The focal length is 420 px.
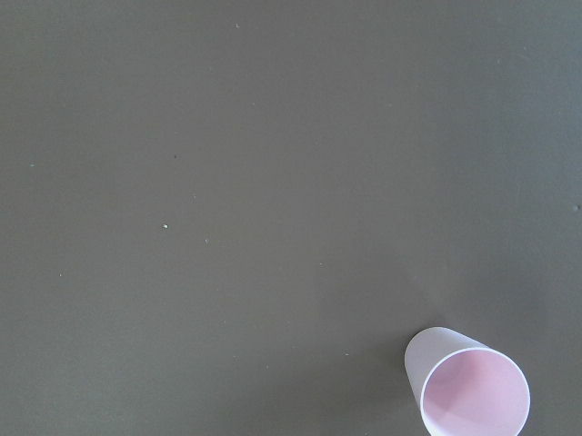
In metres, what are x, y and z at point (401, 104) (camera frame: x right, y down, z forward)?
(0.093, -0.099, 0.358)

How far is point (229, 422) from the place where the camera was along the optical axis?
14.81 inches

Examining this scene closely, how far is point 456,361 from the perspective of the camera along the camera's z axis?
369 mm

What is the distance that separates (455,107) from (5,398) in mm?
469

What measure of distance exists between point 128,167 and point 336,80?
19.2 centimetres

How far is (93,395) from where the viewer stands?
37.5cm

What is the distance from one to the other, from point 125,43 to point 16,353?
0.943 feet

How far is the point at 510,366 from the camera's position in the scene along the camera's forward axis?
0.994 feet

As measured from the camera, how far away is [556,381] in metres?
0.374

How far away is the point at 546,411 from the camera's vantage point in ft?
1.234

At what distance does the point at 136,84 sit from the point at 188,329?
21.5cm

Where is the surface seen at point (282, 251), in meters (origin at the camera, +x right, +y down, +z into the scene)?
(-0.008, 0.027, 0.366)

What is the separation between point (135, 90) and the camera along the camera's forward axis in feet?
1.174

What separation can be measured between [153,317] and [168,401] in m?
0.077

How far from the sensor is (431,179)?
0.362 metres

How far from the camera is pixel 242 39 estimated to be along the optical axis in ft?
1.165

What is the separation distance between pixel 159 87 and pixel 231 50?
6.8cm

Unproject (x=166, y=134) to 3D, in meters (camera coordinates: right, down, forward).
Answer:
(-0.106, -0.073, 0.360)
